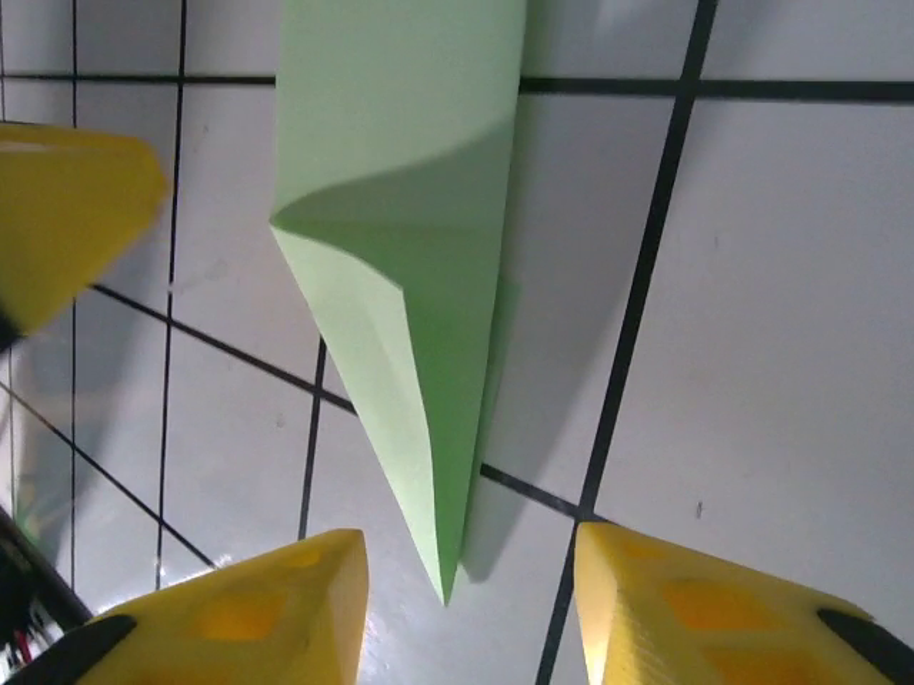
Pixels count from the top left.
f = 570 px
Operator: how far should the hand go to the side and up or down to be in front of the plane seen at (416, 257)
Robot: Left: 14 millimetres, up: 24 millimetres
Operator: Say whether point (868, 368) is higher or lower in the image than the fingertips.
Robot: Higher
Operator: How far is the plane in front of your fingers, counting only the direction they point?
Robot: 87 millimetres
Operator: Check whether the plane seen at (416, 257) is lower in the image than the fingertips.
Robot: No
